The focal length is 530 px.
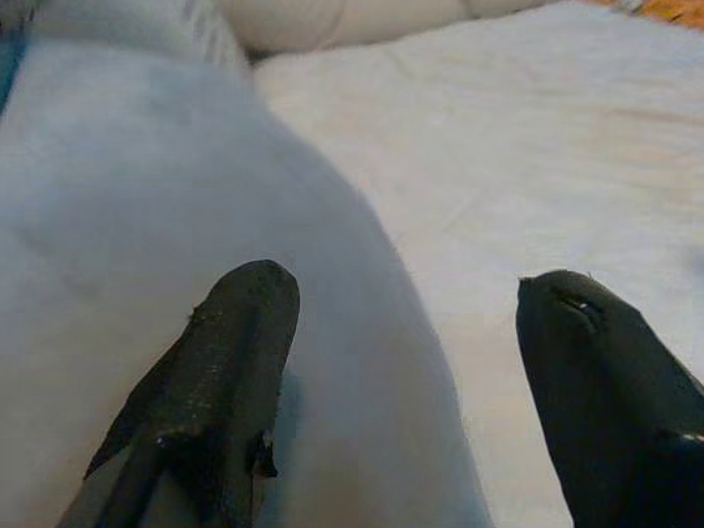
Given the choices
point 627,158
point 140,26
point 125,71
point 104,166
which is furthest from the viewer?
point 627,158

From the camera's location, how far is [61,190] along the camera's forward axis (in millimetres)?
178

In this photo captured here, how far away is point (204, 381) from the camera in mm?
67

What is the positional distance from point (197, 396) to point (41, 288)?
0.332 ft

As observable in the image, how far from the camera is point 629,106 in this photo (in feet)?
2.086

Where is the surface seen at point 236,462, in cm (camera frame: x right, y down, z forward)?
(-1.4, 2.5, 6.7)

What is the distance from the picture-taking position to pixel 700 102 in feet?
2.007

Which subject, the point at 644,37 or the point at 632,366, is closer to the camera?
the point at 632,366

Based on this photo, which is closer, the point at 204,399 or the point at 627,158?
the point at 204,399

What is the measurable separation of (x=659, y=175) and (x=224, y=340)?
537mm

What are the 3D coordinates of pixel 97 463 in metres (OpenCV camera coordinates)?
(-0.029, 0.023, 0.062)

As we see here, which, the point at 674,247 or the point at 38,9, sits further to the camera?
the point at 674,247

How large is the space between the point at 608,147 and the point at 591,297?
0.546m

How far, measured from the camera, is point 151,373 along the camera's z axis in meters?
0.071

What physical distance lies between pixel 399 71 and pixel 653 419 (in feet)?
2.851

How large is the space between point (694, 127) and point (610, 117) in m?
0.088

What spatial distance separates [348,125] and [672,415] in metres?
0.683

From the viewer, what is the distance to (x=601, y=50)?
2.669 feet

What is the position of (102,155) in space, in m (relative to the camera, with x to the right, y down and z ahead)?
(-0.096, -0.042, 0.203)

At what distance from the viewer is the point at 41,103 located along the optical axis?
25.1 centimetres

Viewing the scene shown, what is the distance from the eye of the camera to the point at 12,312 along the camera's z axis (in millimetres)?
133

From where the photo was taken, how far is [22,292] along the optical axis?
0.139m

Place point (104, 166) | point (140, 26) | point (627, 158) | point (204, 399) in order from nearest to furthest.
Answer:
point (204, 399), point (104, 166), point (140, 26), point (627, 158)
